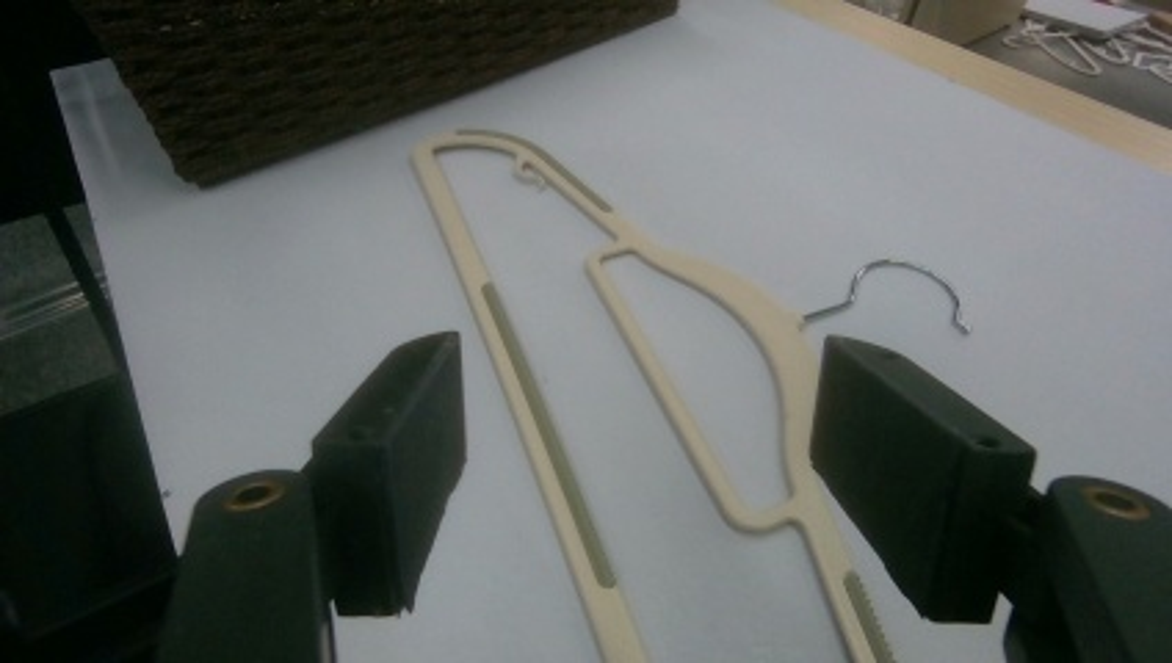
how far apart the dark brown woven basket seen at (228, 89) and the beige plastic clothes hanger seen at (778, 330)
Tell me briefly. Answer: Estimated: 30.7 centimetres.
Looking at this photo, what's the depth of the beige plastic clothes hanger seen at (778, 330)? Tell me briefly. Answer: About 26.1 centimetres.
